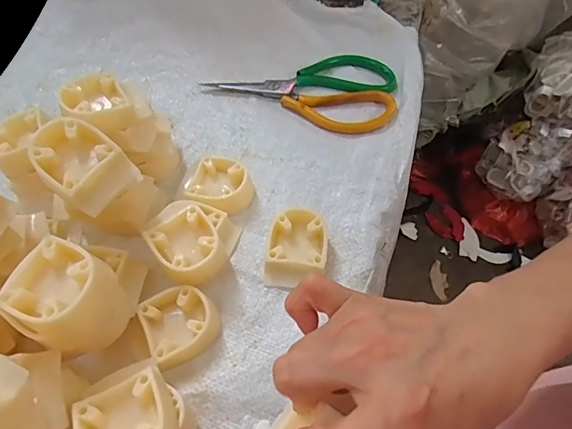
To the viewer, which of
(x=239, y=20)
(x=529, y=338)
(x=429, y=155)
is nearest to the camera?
(x=529, y=338)

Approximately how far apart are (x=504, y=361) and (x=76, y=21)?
559 millimetres

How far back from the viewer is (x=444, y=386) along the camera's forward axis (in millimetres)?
175

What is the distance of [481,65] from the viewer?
0.969 meters

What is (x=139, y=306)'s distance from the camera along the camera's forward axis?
0.971 ft

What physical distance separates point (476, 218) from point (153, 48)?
965 mm

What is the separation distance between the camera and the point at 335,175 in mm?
373

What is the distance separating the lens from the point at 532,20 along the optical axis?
0.938 metres

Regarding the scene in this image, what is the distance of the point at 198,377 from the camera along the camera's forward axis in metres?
0.285

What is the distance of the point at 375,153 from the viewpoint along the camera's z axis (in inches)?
15.14

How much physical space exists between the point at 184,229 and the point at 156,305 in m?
0.057

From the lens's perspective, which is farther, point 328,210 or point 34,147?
point 328,210

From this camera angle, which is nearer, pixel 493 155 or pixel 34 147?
pixel 34 147

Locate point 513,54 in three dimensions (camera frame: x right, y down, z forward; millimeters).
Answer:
(553, -390, 1025)

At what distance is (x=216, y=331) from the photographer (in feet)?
0.983

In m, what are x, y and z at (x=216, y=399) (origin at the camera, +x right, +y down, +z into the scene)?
(-0.045, 0.121, 0.276)

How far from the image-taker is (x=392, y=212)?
14.17 inches

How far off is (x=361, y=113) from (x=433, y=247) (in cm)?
80.7

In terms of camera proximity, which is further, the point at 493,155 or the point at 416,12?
the point at 493,155

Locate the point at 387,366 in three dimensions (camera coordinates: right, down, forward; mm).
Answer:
(43, 65, 179)

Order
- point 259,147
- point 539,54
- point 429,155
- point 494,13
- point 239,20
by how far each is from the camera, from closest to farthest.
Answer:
point 259,147 → point 239,20 → point 494,13 → point 539,54 → point 429,155

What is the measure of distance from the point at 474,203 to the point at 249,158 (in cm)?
92.7

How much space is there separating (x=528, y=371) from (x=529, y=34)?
1.029 m
